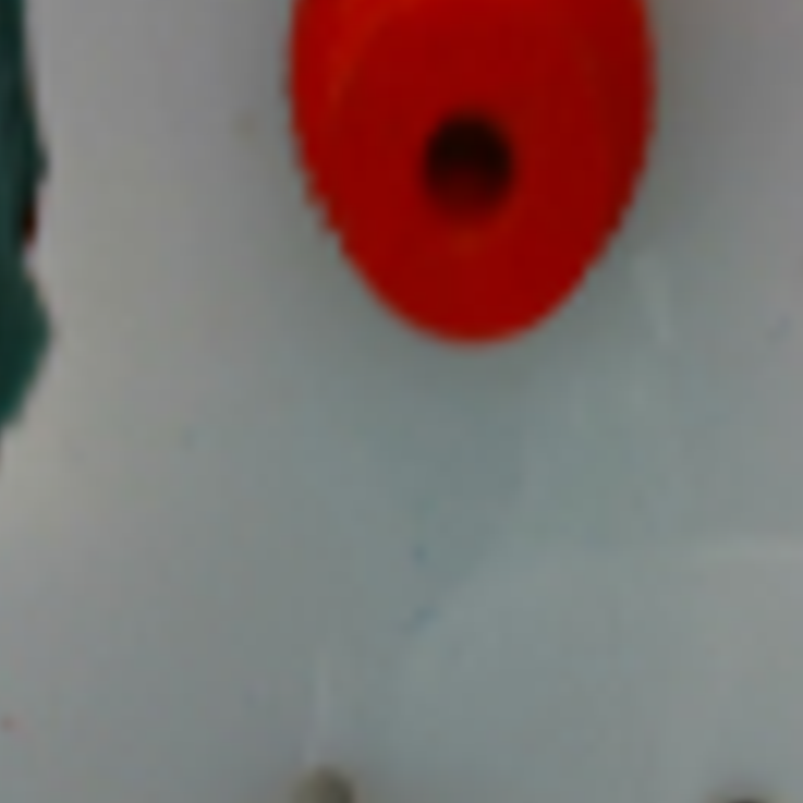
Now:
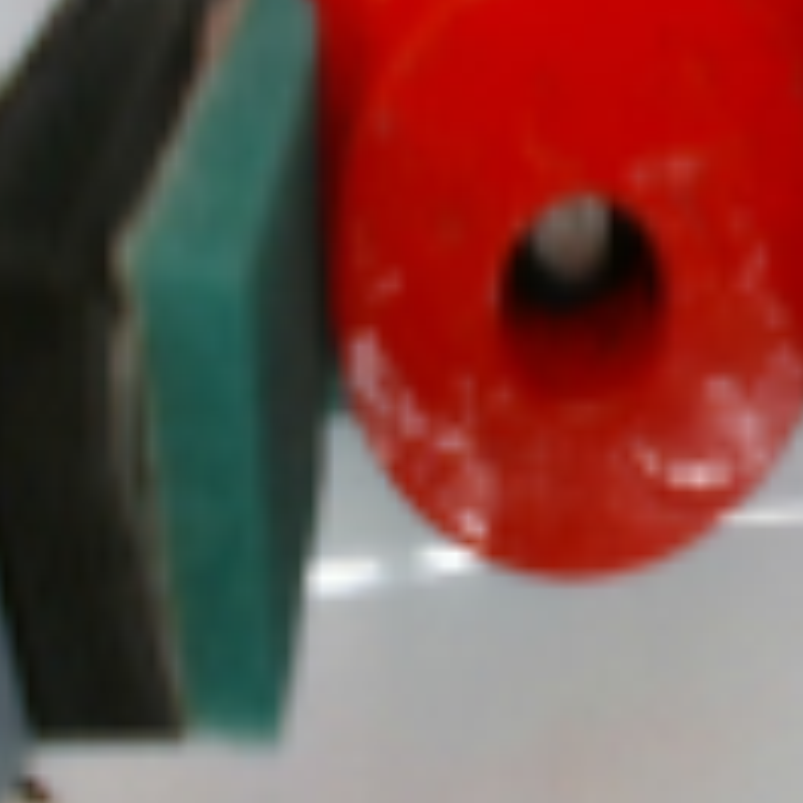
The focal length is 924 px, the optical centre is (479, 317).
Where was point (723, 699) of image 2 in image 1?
out of view
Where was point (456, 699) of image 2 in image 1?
out of view
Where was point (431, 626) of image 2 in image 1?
out of view
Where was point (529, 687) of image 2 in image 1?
out of view
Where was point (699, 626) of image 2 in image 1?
out of view
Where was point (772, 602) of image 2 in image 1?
out of view
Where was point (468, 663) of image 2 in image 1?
out of view
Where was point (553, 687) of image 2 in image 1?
out of view
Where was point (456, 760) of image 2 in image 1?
out of view
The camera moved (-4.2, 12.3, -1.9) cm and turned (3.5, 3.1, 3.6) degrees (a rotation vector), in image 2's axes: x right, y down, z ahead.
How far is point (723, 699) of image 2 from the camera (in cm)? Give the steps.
In image 1: out of view, so can't triangulate
Depth by eye ≈ 36.9 cm
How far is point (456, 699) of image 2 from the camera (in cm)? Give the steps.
In image 1: out of view, so can't triangulate
Depth by eye ≈ 36.2 cm
